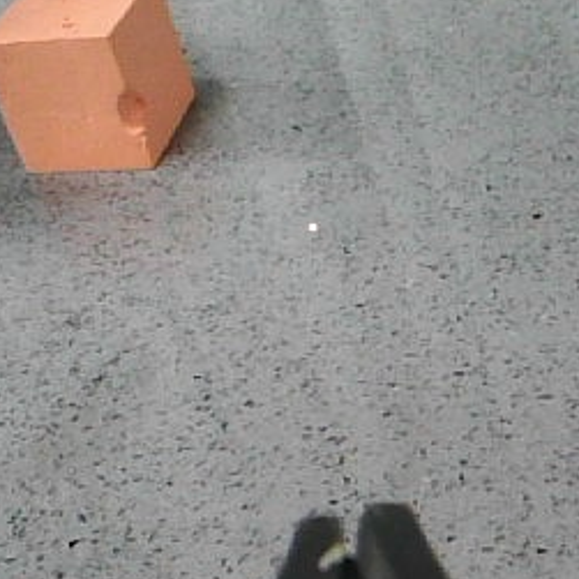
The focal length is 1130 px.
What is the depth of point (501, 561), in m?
0.29
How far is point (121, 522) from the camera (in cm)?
32.6
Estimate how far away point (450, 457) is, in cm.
32.2
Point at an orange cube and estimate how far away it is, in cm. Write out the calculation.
Location: (84, 58)
Edge pixels: (0, 107), (179, 44)
Size in pixels = sqrt((179 - 0)**2 + (107 - 44)**2) = 190 px
Actual size ~ 8.0 cm
Depth = focal length * actual size / size in pixels = 1130 * 8.0 / 190 = 47.6 cm
